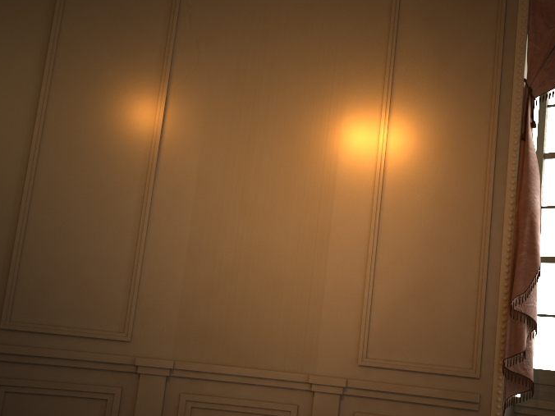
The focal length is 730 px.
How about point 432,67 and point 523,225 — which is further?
point 432,67

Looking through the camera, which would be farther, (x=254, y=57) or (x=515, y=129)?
(x=254, y=57)

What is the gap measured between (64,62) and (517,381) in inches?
126

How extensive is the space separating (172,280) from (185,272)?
0.28 ft

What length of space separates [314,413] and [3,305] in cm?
183

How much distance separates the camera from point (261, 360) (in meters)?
4.27

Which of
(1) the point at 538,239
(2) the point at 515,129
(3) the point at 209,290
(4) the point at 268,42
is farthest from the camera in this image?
(4) the point at 268,42

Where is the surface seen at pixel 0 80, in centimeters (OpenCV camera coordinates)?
(-158, -72, 433)

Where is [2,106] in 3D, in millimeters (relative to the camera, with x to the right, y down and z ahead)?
(-1563, -577, 4319)

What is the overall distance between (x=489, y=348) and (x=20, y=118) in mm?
2962

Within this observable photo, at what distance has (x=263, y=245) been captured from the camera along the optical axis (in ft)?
14.4

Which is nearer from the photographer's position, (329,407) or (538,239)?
(538,239)

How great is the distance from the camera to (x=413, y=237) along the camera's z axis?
166 inches

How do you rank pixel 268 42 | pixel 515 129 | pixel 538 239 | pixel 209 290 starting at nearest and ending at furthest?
pixel 538 239
pixel 515 129
pixel 209 290
pixel 268 42

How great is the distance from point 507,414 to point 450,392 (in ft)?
1.20

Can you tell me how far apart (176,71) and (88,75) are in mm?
521

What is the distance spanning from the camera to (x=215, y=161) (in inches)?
177

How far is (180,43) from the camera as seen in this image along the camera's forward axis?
463 centimetres

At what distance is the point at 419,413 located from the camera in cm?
398

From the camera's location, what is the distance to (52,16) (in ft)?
14.7

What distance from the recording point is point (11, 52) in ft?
14.4

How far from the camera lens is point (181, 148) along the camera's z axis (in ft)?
14.8

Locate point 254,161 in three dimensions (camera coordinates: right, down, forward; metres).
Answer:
(-0.14, -0.29, 4.50)
